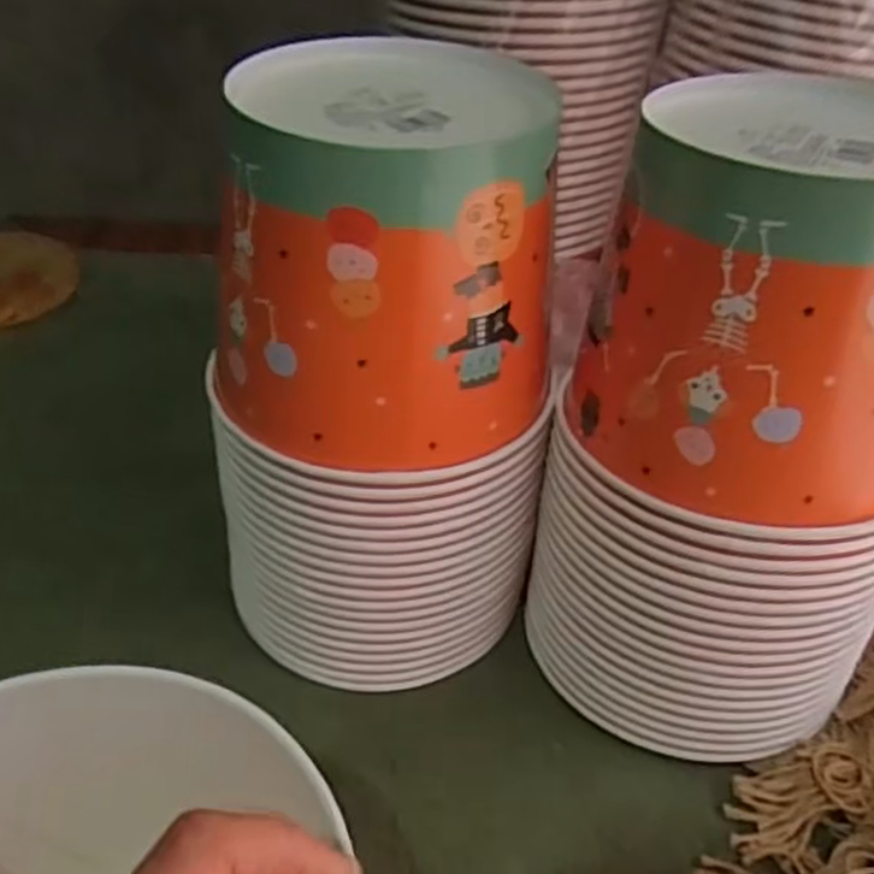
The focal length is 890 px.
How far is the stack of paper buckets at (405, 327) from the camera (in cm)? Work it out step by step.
Opposite edges: (389, 37), (368, 691)
Actual size ≈ 31.2 cm
Size in pixels = √((389 − 368)² + (691 − 37)²) = 654 px
Distance from the camera = focal length × actual size ÷ size in pixels = 890 × 31.2 ÷ 654 = 42.5 cm
